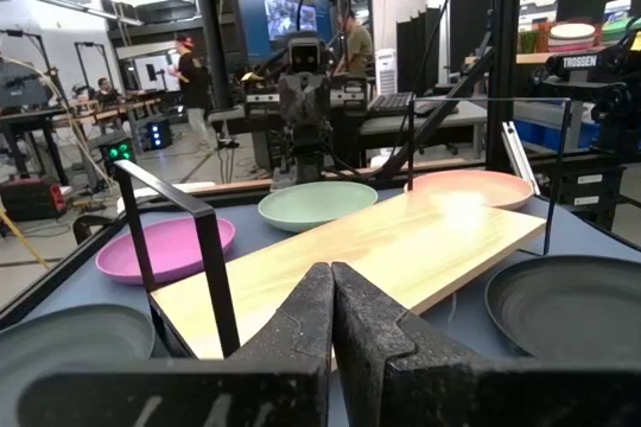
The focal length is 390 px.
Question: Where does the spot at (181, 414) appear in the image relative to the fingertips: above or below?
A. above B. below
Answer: B

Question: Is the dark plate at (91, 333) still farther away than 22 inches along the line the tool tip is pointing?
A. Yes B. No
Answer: B

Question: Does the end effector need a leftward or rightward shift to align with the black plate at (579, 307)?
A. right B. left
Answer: A

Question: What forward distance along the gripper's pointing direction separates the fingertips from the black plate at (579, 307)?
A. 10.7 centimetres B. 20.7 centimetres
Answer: B

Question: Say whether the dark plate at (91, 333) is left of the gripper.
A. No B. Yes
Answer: B

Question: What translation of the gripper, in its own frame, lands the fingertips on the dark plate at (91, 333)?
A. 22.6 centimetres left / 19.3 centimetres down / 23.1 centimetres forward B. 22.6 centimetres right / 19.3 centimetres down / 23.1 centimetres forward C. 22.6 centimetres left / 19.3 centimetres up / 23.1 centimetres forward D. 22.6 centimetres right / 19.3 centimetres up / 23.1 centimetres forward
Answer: A

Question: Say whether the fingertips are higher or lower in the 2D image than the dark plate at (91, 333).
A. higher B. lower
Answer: A

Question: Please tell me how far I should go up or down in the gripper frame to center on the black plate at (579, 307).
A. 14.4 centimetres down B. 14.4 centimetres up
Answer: A

